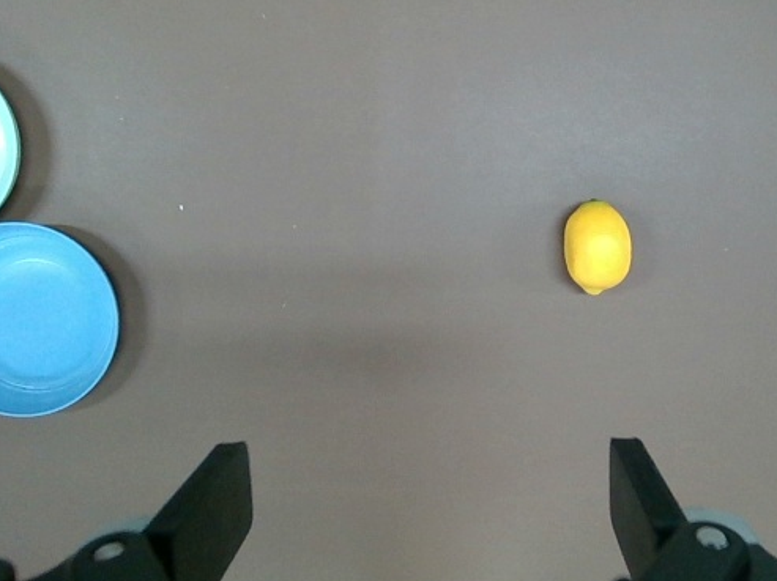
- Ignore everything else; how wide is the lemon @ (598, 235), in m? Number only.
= 0.061
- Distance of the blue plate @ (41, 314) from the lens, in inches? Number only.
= 24.6
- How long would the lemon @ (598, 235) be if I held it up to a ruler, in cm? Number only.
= 8.8
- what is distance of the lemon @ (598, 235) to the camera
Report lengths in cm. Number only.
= 56.3
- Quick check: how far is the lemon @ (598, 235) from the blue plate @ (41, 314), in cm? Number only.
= 57.1
